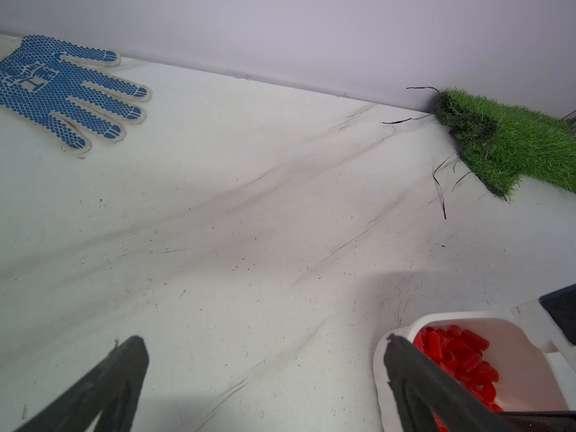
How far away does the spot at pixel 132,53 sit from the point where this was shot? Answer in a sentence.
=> I'd say 34.5 cm.
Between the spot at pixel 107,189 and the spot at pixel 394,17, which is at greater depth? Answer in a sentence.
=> The spot at pixel 394,17 sits farther back.
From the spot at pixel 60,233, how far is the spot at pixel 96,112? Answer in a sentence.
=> It's about 14.8 cm.
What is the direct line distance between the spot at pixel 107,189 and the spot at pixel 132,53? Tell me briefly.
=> ~22.3 cm
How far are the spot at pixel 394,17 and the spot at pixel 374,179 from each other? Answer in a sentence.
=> The distance is about 22.1 cm.
